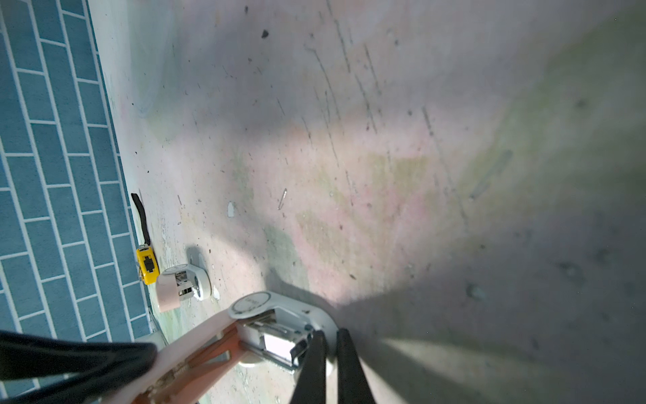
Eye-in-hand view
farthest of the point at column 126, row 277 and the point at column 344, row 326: The point at column 126, row 277
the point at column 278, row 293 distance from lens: 133 mm
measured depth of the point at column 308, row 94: 91 mm
